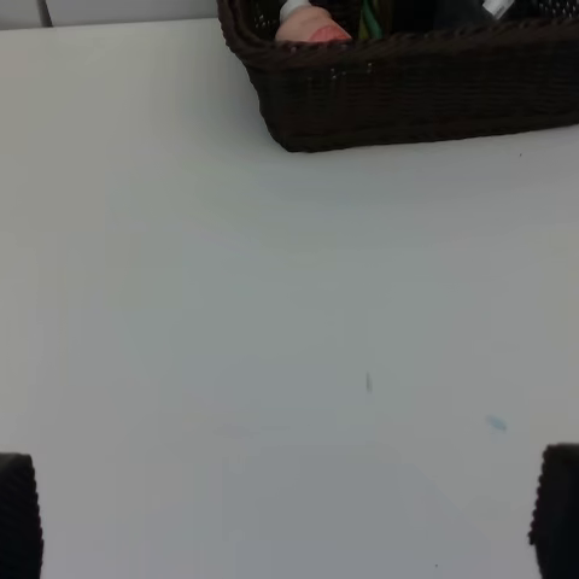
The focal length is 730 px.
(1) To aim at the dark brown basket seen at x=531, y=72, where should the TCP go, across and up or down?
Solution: That's 16.4 cm to the right and 2.2 cm up.
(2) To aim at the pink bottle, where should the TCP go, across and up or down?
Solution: That's 2.5 cm to the right and 4.9 cm up.
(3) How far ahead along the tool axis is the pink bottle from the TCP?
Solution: Approximately 41.9 cm.
